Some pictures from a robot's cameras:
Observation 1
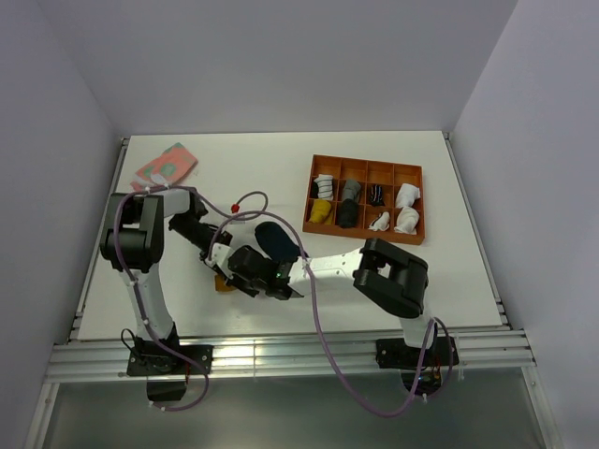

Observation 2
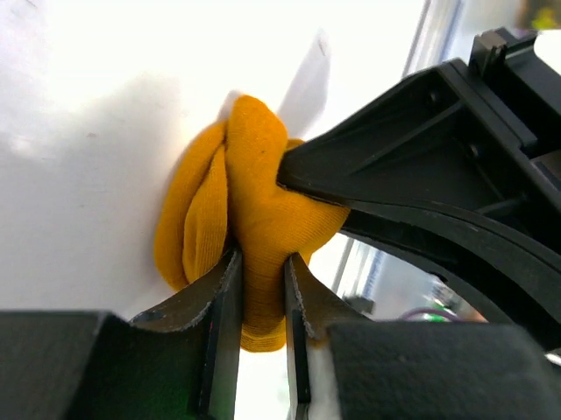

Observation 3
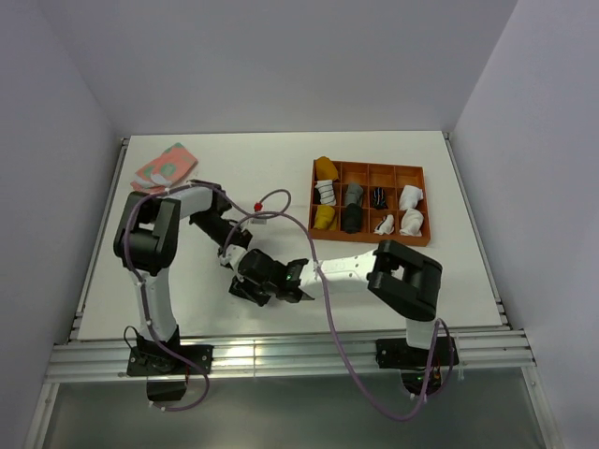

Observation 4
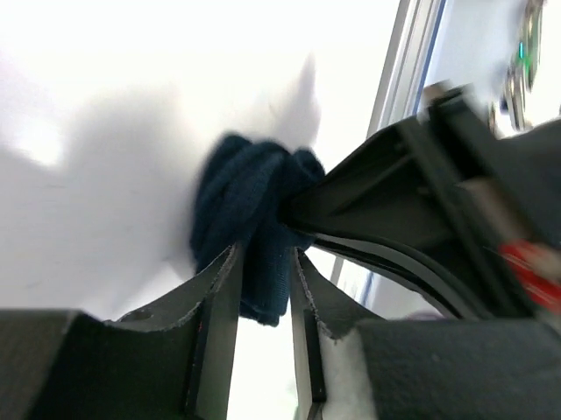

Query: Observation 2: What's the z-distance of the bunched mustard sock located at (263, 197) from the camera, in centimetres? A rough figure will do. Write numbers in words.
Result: Thirteen centimetres
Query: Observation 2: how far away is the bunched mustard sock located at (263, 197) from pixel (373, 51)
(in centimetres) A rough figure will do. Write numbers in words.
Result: Seventeen centimetres
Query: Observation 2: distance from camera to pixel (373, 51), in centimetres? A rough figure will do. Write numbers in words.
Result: Twenty-three centimetres
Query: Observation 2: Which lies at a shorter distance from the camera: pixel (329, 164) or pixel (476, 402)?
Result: Pixel (476, 402)
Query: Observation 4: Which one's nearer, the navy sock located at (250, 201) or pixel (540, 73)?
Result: The navy sock located at (250, 201)
